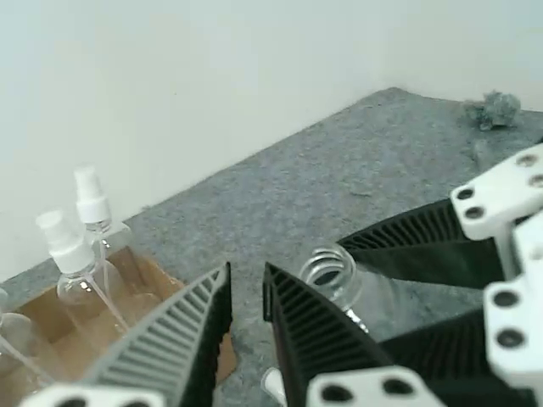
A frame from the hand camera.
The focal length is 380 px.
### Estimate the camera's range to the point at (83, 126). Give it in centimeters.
45.5 cm

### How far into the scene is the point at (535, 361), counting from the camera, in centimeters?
7.7 cm

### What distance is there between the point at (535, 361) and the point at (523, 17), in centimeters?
65.3 cm

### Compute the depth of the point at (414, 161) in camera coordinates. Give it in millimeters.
535 mm

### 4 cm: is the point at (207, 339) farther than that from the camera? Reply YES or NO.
YES

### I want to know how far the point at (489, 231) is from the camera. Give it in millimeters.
116 mm

